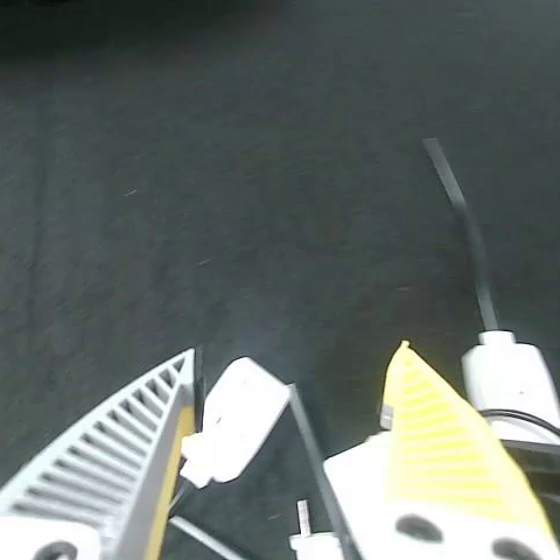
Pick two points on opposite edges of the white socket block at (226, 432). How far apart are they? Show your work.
Real span ≈ 6.1 cm
Opposite edges: (193, 483), (267, 371)
Span in pixels = √((267 - 193)² + (483 - 371)²) = 134 px
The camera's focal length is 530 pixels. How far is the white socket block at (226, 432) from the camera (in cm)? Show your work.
Distance = focal length × real span / span in pixels = 530 × 6.1 / 134 = 24.1 cm
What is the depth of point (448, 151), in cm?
32.3
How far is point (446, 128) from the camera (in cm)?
33.0
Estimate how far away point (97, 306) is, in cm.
28.0
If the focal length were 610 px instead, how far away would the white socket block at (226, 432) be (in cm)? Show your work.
Distance = focal length × real span / span in pixels = 610 × 6.1 / 134 = 27.8 cm
